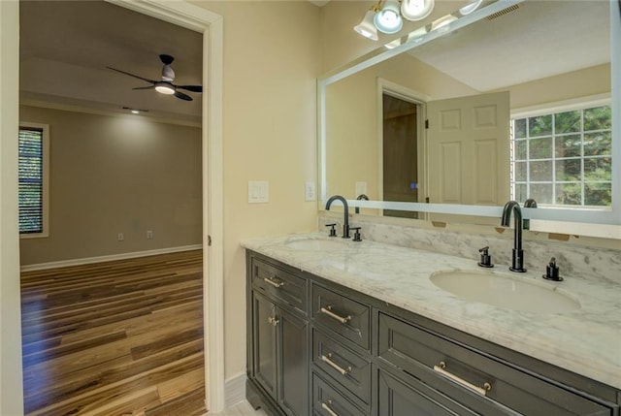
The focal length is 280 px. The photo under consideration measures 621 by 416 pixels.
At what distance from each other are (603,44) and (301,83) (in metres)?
1.44

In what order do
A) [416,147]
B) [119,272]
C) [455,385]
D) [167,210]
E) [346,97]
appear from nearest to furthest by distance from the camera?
[455,385] → [416,147] → [346,97] → [119,272] → [167,210]

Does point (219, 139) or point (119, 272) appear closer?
point (219, 139)

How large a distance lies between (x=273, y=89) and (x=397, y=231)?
1.14m

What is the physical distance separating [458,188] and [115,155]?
17.8ft

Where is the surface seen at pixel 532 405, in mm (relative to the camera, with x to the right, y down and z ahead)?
(446, 399, 561)

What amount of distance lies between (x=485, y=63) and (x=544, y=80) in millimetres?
247

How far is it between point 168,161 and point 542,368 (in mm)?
5923

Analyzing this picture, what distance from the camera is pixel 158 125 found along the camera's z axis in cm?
524

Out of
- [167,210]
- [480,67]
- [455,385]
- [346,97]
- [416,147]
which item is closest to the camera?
[455,385]

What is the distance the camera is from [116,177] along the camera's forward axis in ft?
15.9

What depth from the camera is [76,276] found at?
154 inches

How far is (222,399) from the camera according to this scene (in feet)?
5.07

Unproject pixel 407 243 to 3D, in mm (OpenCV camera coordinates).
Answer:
(503, 187, 1450)

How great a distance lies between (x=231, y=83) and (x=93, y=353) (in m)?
2.18

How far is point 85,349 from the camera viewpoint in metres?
2.12

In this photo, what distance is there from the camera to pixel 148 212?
5.23 m

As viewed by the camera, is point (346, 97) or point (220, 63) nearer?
point (220, 63)

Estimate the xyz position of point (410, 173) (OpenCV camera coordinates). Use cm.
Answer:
(55, -19, 152)

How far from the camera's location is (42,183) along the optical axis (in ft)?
13.8

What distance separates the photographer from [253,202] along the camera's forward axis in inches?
65.9

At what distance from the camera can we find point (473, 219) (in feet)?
4.01
